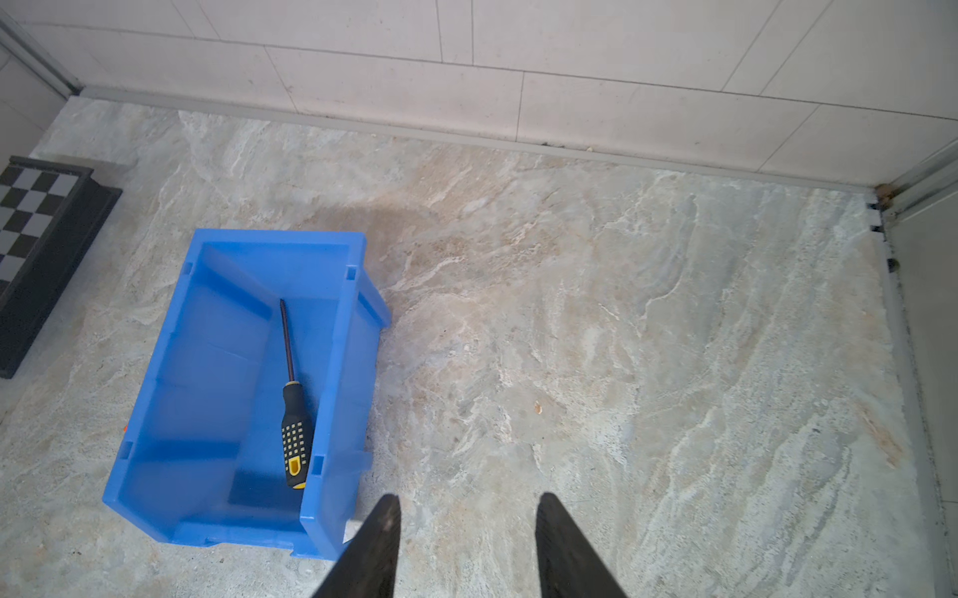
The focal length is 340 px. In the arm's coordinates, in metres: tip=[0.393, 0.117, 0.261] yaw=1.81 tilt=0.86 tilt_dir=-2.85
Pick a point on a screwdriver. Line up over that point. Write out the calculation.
Screwdriver: at (297, 424)
Going straight down, the gripper lands at: (485, 474)
Gap right in the picture ≈ -0.175 m
Gap up in the picture ≈ 0.039 m
Picture right, in the arm's axes = (cos(yaw), sin(yaw)) = (cos(1.81), sin(1.81)) = (-0.237, 0.972)
Picture up, in the arm's axes = (-sin(yaw), cos(yaw)) = (-0.972, -0.237)
Move = gap right × picture right + gap up × picture up = -0.175 × (-0.237, 0.972) + 0.039 × (-0.972, -0.237) = (0.004, -0.179) m
Target = tip + move = (0.393, 0.117) + (0.004, -0.179) = (0.397, -0.062) m
Distance to move = √(0.004² + (-0.179)²) = 0.179 m
Lined up already (within 0.02 m)? 0.179 ≥ 0.02, so no
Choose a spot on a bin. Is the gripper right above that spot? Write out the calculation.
Bin: at (197, 487)
Going straight down, the gripper lands at: (485, 474)
Gap right in the picture ≈ -0.248 m
Gap up in the picture ≈ -0.011 m
Picture right, in the arm's axes = (cos(yaw), sin(yaw)) = (cos(1.81), sin(1.81)) = (-0.237, 0.972)
Picture up, in the arm's axes = (-sin(yaw), cos(yaw)) = (-0.972, -0.237)
Move = gap right × picture right + gap up × picture up = -0.248 × (-0.237, 0.972) + (-0.011) × (-0.972, -0.237) = (0.069, -0.238) m
Target = tip + move = (0.393, 0.117) + (0.069, -0.238) = (0.462, -0.121) m
Distance to move = √(0.069² + (-0.238)²) = 0.248 m
Lined up (within 0.02 m)? 0.248 ≥ 0.02, so no
